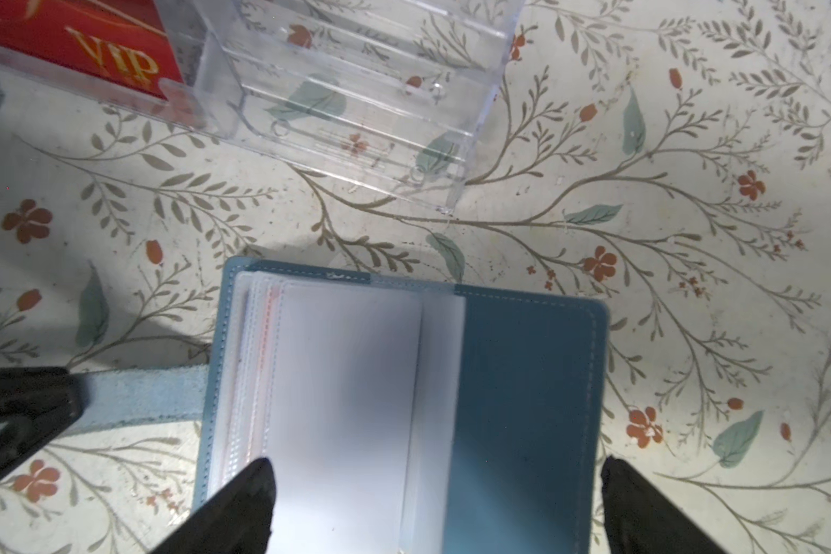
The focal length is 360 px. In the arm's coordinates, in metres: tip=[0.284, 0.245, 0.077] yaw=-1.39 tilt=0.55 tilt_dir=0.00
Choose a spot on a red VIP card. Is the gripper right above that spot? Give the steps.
Red VIP card: pixel (72, 12)
Spot straight below the gripper: (426, 431)
Gap right in the picture ~ -0.119 m
Gap up in the picture ~ 0.136 m
Picture right, in the arm's axes = (cos(yaw), sin(yaw)) = (cos(-1.39), sin(-1.39)) = (0.180, -0.984)
Picture up, in the arm's axes = (-sin(yaw), cos(yaw)) = (0.984, 0.180)
Move = gap right * picture right + gap up * picture up = -0.119 * (0.180, -0.984) + 0.136 * (0.984, 0.180) = (0.112, 0.142) m
New position = tip + move = (0.284, 0.245) + (0.112, 0.142) = (0.396, 0.387) m
Length of the move = sqrt(0.112**2 + 0.142**2) = 0.181 m
Lined up (within 0.02 m)? 0.181 >= 0.02, so no
